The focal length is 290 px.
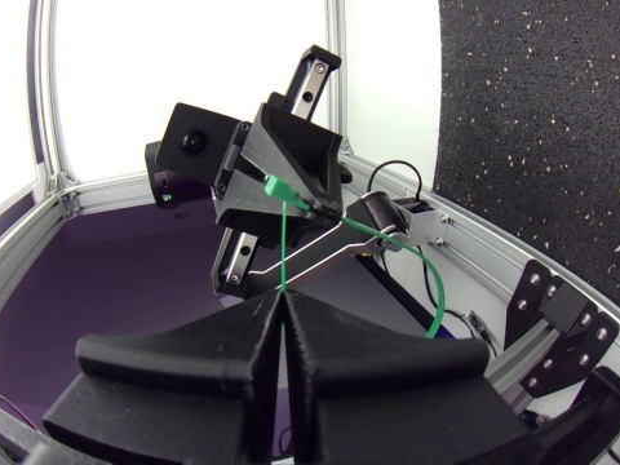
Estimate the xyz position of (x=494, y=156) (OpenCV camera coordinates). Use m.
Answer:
(0.256, -0.099, 0.338)

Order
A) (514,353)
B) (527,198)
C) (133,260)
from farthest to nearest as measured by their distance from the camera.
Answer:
(133,260)
(527,198)
(514,353)

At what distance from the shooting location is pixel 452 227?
1.353 feet

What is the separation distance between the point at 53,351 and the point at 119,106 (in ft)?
5.450

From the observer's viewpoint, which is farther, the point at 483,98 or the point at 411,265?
the point at 411,265

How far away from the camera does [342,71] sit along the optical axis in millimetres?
670

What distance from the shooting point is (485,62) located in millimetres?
299

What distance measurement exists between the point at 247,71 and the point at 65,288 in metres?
2.179

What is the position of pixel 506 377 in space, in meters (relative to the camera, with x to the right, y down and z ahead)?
(0.158, 0.116, 0.172)

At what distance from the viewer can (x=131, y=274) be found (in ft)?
6.313

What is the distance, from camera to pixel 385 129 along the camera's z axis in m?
0.585

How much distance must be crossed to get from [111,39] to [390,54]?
2.089 ft

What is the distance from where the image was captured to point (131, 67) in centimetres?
51.2

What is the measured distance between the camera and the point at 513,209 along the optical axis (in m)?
0.323

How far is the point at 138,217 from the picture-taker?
2.591 metres

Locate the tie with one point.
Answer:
(278, 190)

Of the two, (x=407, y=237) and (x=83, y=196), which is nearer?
(x=407, y=237)

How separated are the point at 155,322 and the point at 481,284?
1.716 m
